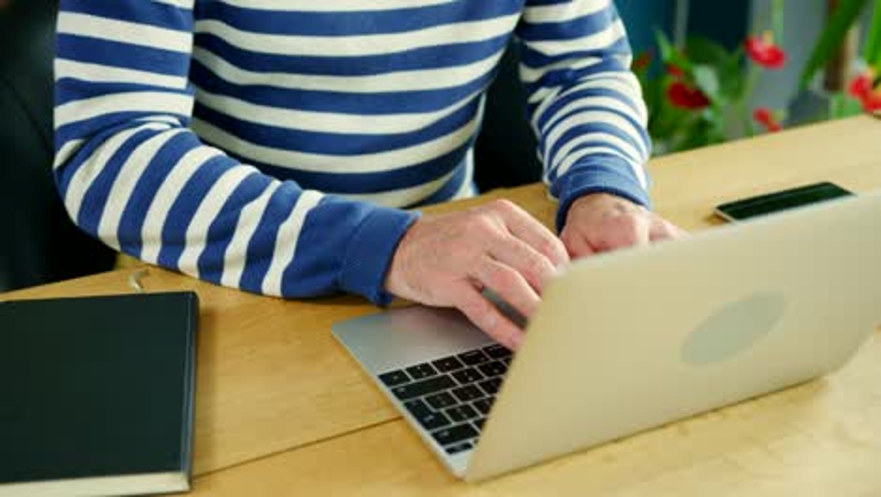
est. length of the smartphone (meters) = 0.14
